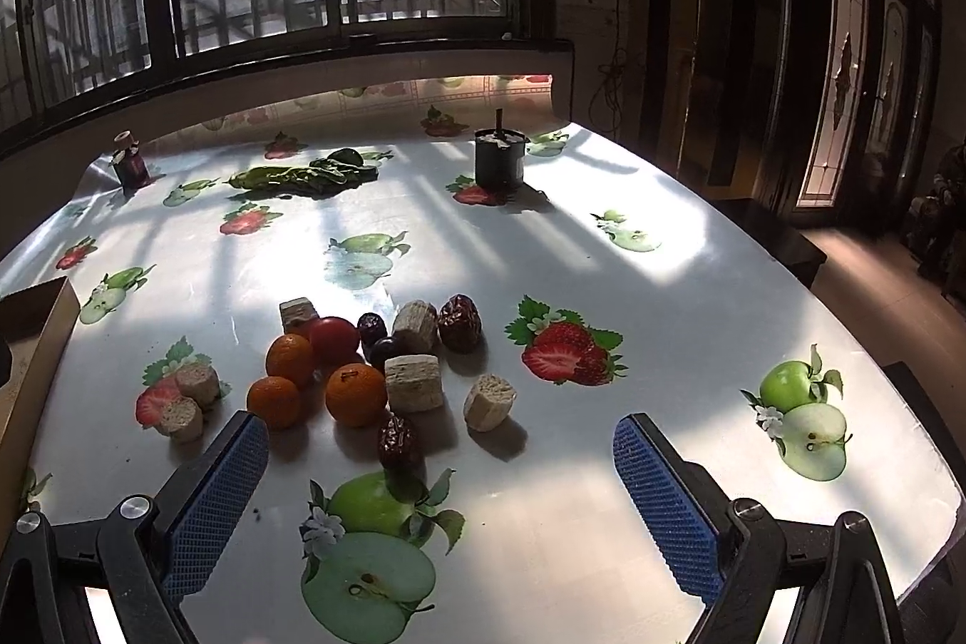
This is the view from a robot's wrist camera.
### If someone subtracted the length of the dark cup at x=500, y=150 from the length of the similar pale chunk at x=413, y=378 and got a negative number, did they make an error?
no

### In a largest-first ranking, would it be wrong to place the dark cup ahead of the similar pale chunk?
no

### If the rule is 'grab the dark cup unless it is farther from the camera than the similar pale chunk', should the dark cup be grabbed?
no

### If this photo were rotated 180 degrees, which would then sit nearer the top edge, the dark cup or the similar pale chunk?
the similar pale chunk

